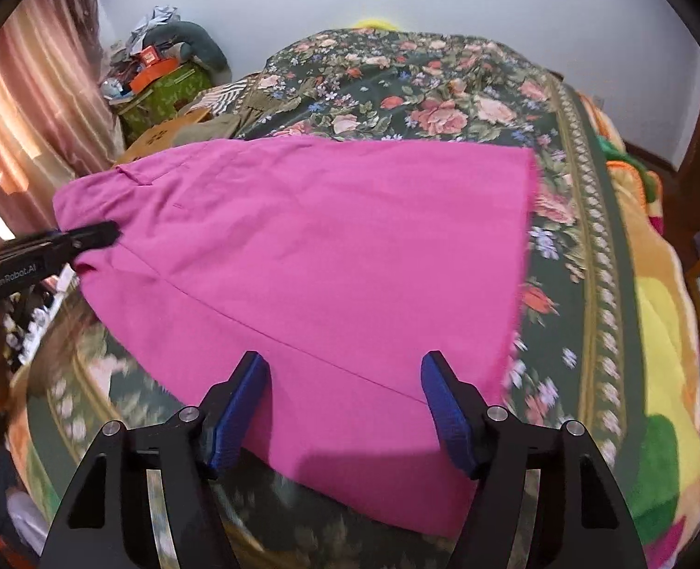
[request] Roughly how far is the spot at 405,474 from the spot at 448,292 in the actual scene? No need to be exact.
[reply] Straight line: 9 centimetres.
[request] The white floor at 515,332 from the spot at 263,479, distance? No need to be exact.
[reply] No white floor in view, so I can't say.
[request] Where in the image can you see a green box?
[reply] 166,86
